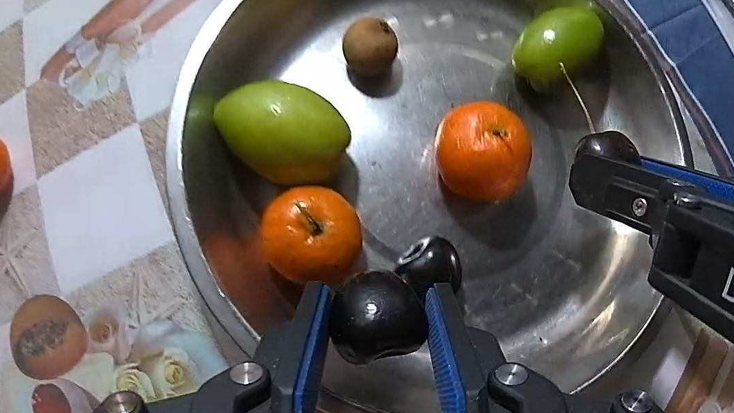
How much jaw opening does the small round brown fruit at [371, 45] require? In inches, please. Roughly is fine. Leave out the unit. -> 1
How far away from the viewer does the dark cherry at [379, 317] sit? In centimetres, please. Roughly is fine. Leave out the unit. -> 11
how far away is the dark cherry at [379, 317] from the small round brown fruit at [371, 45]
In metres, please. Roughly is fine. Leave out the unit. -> 0.12
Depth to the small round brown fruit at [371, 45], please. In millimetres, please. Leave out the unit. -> 176
